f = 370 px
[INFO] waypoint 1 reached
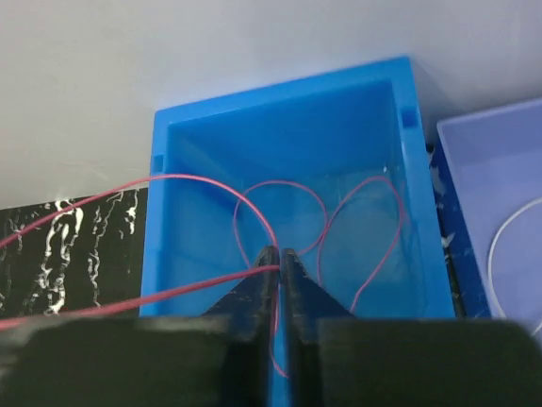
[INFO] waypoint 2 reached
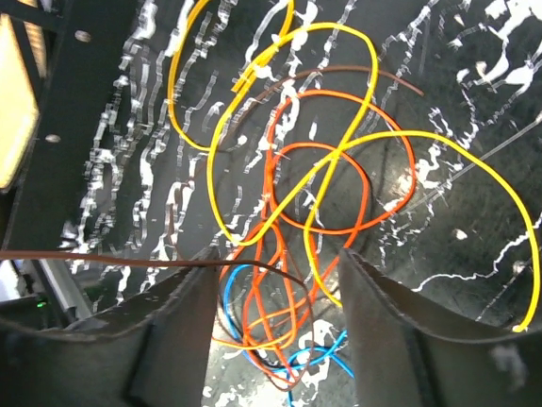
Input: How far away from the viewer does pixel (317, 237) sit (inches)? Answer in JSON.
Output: {"value_in": 8.7}
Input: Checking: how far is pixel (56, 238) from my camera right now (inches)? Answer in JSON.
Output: {"value_in": 15.8}
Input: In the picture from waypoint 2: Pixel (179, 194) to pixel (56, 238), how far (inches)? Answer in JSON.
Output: {"value_in": 7.4}
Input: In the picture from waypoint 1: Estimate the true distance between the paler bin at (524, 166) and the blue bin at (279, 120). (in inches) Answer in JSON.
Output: {"value_in": 6.9}
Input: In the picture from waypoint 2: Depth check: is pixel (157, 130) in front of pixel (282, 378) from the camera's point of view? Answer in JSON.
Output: {"value": false}
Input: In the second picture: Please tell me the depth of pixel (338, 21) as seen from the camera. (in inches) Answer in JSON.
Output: {"value_in": 8.4}
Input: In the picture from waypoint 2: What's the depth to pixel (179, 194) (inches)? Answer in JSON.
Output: {"value_in": 12.1}
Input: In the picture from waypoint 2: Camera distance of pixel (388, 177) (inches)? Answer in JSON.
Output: {"value_in": 7.6}
